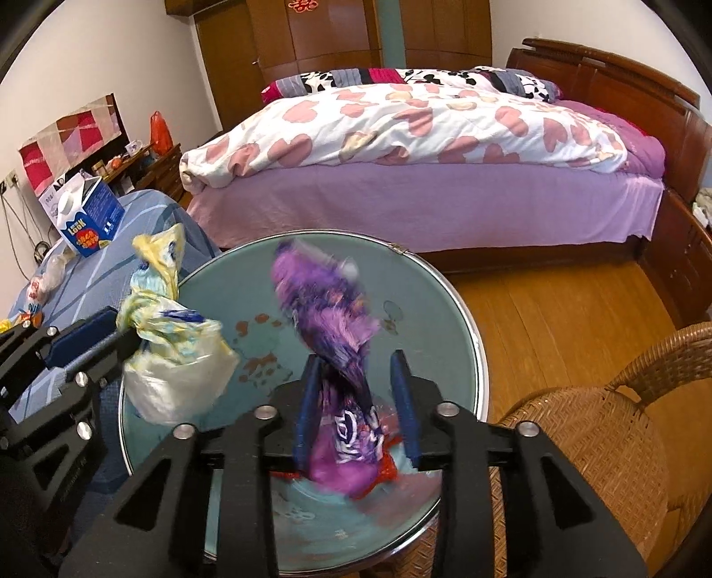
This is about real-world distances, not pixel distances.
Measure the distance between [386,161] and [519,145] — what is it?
1.222 feet

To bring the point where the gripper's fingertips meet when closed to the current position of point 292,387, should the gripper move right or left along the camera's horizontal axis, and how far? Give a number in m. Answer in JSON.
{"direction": "left", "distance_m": 0.022}

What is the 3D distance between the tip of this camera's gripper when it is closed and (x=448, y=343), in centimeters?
5.8

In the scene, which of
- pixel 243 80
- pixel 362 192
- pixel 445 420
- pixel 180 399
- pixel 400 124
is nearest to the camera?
pixel 445 420

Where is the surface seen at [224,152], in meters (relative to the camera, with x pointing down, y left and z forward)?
(-0.376, 0.343, 0.614)

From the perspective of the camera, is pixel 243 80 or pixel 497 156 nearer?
pixel 497 156

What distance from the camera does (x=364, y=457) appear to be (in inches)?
3.94

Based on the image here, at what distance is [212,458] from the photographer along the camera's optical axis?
0.060 metres

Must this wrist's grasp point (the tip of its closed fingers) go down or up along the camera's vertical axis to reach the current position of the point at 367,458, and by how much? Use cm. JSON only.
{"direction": "down", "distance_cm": 3.3}

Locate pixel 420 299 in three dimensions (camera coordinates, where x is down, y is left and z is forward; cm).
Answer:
(0.5, -4.4, 17.4)

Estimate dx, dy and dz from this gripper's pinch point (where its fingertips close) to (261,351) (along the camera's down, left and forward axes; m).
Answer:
(0.023, 0.093, 0.134)

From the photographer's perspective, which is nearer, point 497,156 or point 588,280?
point 497,156

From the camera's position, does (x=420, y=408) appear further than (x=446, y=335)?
No

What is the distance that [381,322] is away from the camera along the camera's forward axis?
230 mm

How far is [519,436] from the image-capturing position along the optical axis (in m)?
0.060

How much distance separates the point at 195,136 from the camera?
2.591 m

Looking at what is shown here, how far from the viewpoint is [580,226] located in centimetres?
73.5

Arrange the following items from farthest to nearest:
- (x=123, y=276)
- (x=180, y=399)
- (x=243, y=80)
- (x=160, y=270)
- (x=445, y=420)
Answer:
(x=243, y=80) > (x=123, y=276) > (x=160, y=270) > (x=180, y=399) > (x=445, y=420)

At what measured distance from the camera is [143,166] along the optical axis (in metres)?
1.387

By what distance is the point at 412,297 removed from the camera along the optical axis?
0.184 metres

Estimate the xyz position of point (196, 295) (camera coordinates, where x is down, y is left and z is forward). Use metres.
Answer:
(0.003, 0.123, 0.193)

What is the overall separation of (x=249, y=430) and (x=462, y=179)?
738 millimetres

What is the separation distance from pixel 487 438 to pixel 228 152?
77.7 cm

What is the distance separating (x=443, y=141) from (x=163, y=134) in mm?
2034

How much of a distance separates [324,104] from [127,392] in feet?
2.484

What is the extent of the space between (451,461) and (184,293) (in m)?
0.204

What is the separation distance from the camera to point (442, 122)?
0.551 meters
